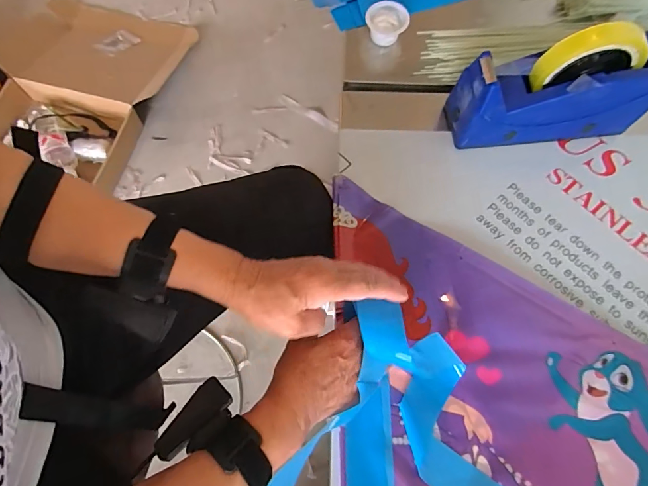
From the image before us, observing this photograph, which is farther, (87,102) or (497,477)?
(87,102)

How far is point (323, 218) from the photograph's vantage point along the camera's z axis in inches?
17.57

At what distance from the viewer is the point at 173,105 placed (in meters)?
1.018

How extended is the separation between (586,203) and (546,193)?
0.144ft

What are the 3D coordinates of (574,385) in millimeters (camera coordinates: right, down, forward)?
(249, 142, 398)

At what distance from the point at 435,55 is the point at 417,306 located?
330 mm

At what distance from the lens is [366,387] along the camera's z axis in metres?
0.368

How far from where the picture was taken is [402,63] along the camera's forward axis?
0.522 meters

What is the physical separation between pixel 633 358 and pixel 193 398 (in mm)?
430

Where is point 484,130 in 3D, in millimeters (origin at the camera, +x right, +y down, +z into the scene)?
(178, -125, 445)

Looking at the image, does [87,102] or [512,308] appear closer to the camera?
[512,308]

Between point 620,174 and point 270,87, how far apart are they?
32.25 inches

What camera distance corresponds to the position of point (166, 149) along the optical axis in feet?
3.201

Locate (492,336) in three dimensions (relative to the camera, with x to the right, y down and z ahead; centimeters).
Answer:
(17.4, 9.7, 41.3)

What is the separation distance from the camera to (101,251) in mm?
296

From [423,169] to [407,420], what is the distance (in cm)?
28.1

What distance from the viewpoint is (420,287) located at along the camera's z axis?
433 millimetres

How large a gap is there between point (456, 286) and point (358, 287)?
15.4cm

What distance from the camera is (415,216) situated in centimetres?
46.0

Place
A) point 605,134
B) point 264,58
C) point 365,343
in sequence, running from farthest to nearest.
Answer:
point 264,58 → point 605,134 → point 365,343

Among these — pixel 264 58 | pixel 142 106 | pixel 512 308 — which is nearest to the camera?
pixel 512 308

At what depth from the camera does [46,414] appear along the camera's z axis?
291mm

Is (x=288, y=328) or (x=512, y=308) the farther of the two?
(x=512, y=308)
